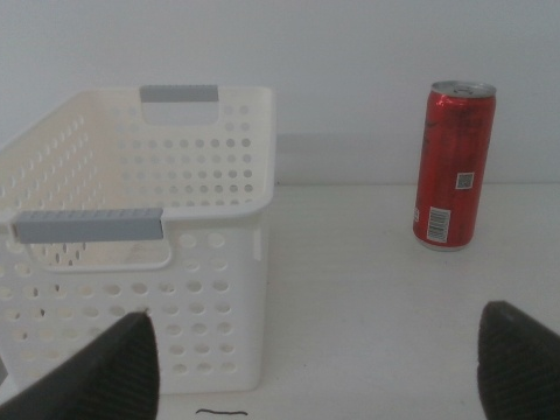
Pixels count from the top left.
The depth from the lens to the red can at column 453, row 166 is 44 cm.
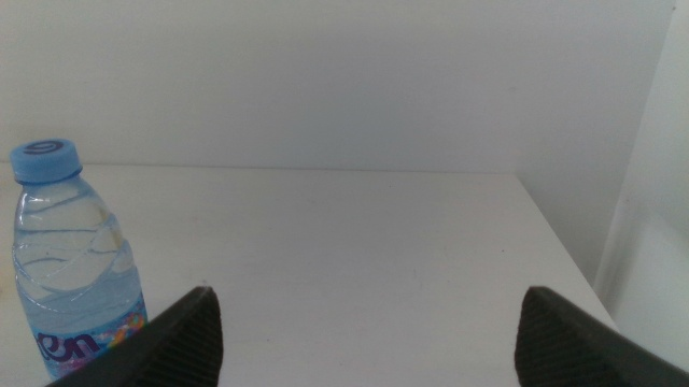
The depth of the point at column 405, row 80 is 60 cm.
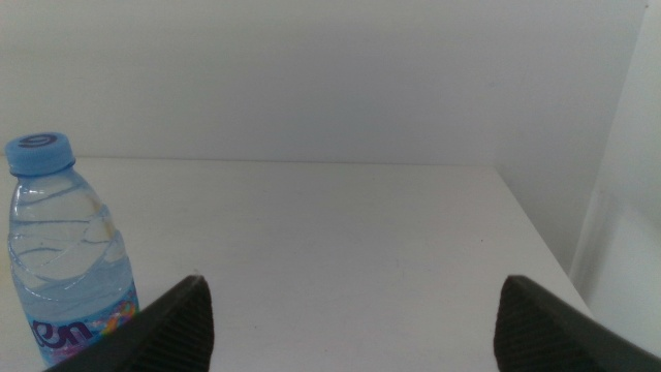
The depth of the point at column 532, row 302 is 10 cm.
